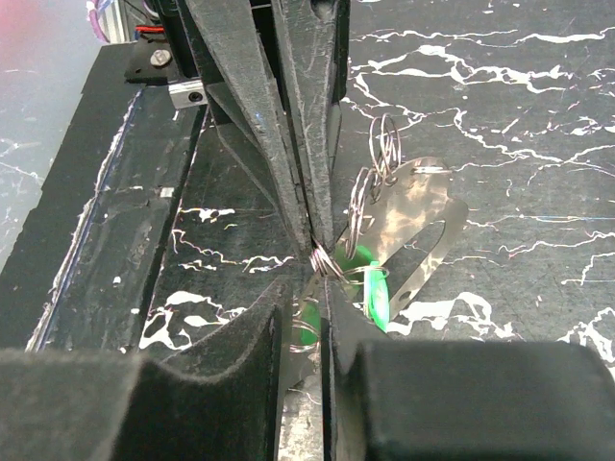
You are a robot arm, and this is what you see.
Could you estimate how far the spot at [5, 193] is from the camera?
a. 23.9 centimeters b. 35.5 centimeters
b.
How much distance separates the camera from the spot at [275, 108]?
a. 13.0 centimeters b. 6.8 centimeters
a.
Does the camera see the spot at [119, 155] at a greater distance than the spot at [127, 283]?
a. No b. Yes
b.
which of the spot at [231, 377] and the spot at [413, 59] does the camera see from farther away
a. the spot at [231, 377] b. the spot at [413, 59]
b.
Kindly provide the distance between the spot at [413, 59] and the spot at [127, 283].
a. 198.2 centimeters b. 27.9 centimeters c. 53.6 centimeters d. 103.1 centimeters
b.
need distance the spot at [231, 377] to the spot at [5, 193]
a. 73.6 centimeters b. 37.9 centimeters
b.
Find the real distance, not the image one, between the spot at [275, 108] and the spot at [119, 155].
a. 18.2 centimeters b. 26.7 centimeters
b.
